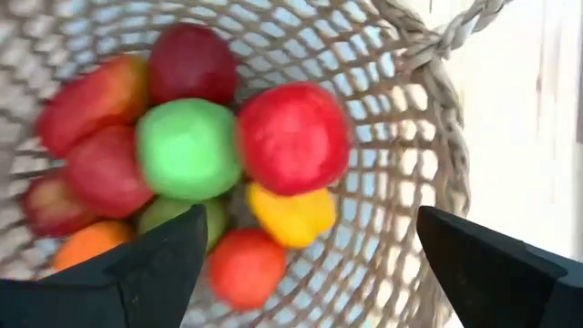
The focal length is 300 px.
- Distance, the green apple at (187, 149) to the yellow pepper at (291, 214) in mm? Format: JSON
- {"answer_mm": 96}
- The red apple at (293, 137) is how far from the camera in mm? Format: JSON
- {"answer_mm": 185}
- How far does the surface at (259, 202) lie from the point of view of this shot in mm? Format: JSON
- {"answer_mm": 244}
- Compute the depth of the yellow pepper at (291, 214) in camera coordinates. (Unit: mm) Format: JSON
- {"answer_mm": 240}
- I want to know how far the green apple at (187, 149) is from the camera. (Unit: mm) Format: JSON
- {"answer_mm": 198}
- depth from camera for the surface at (416, 15)
(Unit: mm) Format: JSON
- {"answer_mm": 136}
- The surface at (503, 72) is how far from the camera in mm? Format: JSON
- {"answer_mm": 342}
